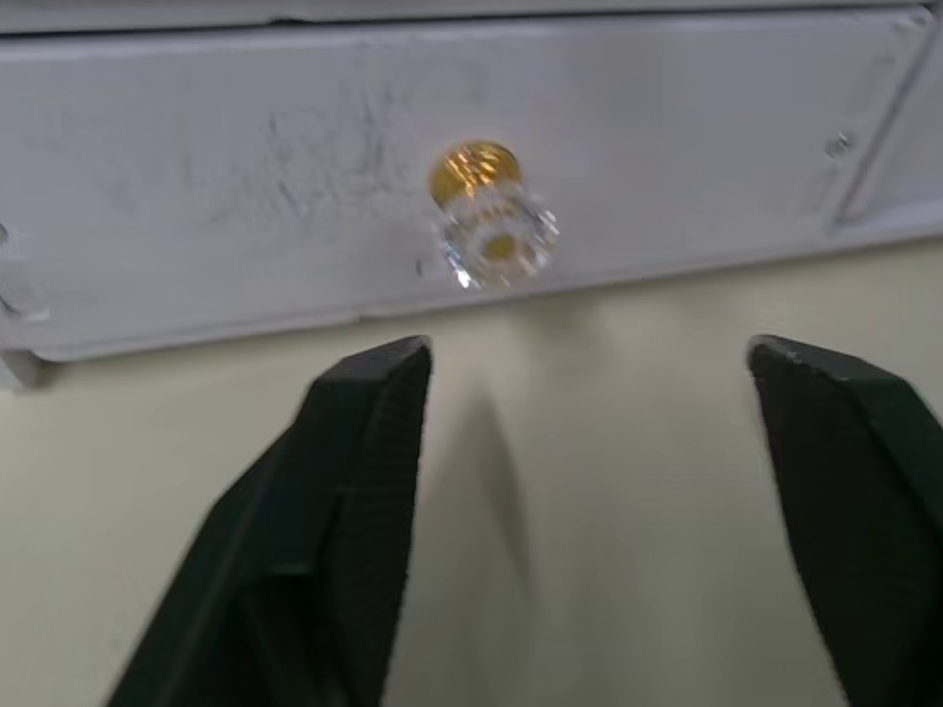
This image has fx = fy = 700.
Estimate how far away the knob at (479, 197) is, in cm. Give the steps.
Real size ≈ 2.3 cm
Opposite edges: (455, 149), (521, 281)
Size in the image = √((521 − 455)² + (281 − 149)²) = 148 px
Depth = focal length × real size ÷ size in the image = 700 × 2.3 ÷ 148 = 10.9 cm
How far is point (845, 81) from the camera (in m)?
0.115
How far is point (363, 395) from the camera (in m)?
0.072
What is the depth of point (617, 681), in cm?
9.1
